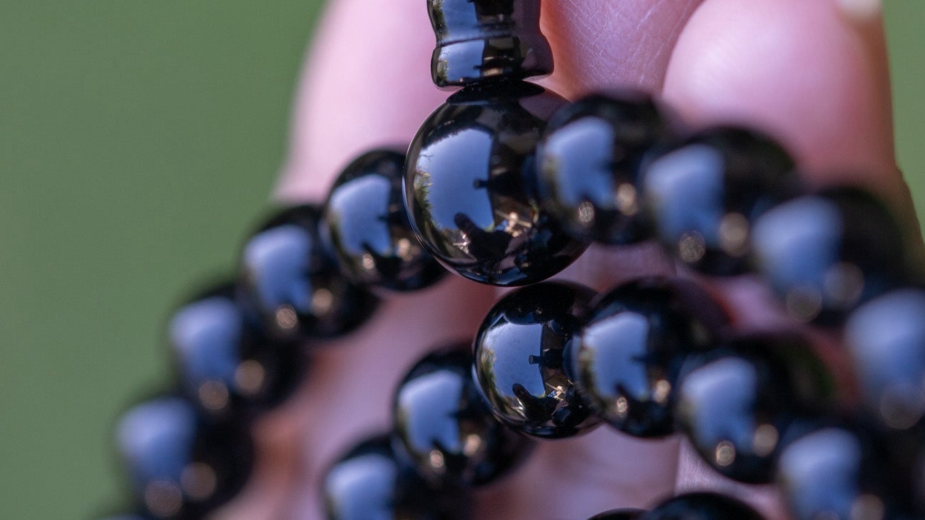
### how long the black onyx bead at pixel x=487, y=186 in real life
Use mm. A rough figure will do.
Looks like 10 millimetres.

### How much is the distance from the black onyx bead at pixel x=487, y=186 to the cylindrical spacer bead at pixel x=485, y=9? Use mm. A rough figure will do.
The distance is about 10 millimetres.

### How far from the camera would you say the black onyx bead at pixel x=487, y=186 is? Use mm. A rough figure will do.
101 millimetres, roughly.

